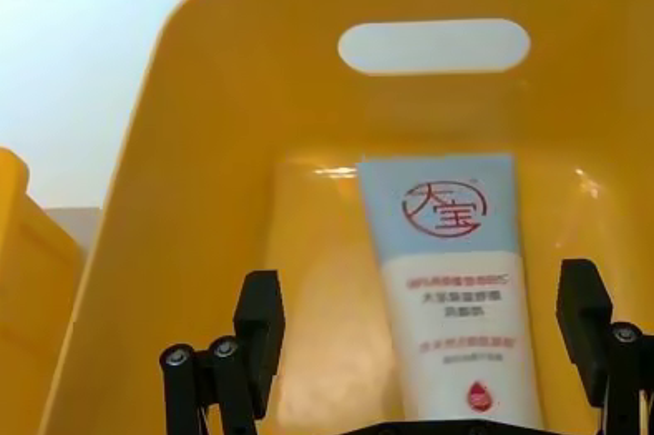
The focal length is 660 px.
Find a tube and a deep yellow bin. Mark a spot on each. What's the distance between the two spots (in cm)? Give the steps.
Tube: at (442, 215), depth ≈ 31.7 cm
Deep yellow bin: at (621, 115), depth ≈ 30.4 cm
Offset in the image plane ≈ 9.5 cm
Depth offset = 31.7 - 30.4 = 1.3 cm
Distance = √(offset in the image plane² + depth offset²) = √(9.5² + 1.3²) = 9.6 cm
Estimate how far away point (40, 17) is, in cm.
40.4
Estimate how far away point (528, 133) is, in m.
0.33
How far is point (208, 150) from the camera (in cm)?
27.9
